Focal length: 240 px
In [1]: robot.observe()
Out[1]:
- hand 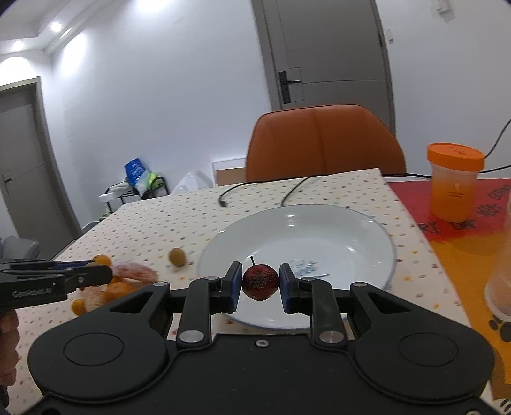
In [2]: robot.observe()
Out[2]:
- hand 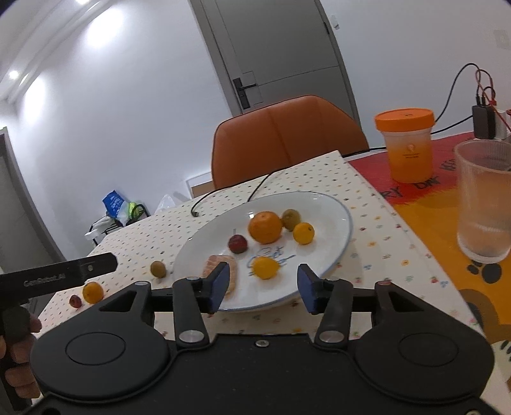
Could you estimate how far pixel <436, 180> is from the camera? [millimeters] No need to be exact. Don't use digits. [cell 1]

two hundred ninety-two millimetres

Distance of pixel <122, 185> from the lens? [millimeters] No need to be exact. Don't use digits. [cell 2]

one thousand eight hundred forty millimetres

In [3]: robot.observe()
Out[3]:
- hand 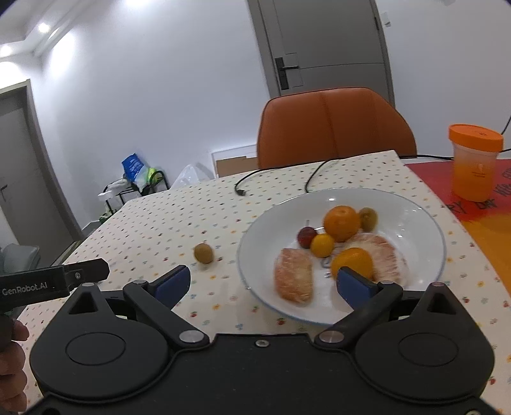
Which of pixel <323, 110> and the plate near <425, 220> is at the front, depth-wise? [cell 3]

the plate near <425, 220>

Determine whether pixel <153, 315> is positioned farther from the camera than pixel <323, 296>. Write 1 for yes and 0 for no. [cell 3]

0

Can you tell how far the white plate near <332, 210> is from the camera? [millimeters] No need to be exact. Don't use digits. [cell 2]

two hundred sixty-nine millimetres

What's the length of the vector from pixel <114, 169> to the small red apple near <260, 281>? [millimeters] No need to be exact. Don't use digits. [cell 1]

two thousand four hundred twenty millimetres

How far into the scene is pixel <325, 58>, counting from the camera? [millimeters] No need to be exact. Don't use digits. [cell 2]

one thousand three hundred ninety-nine millimetres

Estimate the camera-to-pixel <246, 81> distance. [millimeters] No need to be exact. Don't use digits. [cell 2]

one thousand four hundred ninety millimetres

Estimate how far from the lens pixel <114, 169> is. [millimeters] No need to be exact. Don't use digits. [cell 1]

two thousand one millimetres

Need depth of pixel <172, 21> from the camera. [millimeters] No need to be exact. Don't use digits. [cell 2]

one thousand two hundred sixty-four millimetres

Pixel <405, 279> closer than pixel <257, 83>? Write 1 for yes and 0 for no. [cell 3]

1

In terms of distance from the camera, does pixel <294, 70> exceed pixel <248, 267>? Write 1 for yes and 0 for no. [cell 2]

1

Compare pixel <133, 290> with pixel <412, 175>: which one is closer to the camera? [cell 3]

pixel <133, 290>

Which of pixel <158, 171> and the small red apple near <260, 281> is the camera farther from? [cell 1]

pixel <158, 171>

